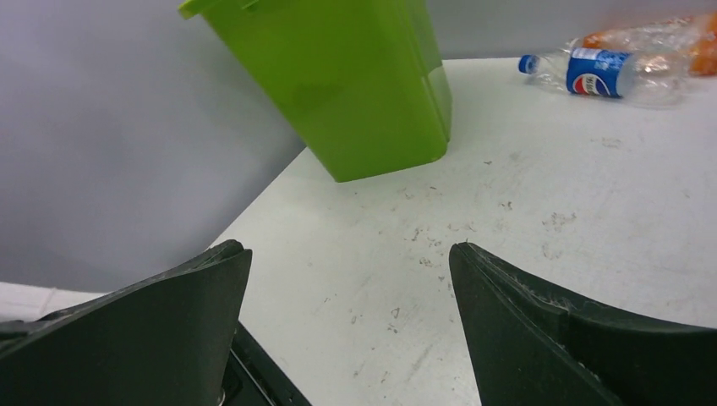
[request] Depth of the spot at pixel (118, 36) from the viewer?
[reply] It's about 0.621 m away.
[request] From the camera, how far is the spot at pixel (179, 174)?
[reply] That's 0.744 m.
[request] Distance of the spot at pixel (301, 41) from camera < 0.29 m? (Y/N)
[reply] N
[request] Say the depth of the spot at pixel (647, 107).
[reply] Maybe 0.495 m.
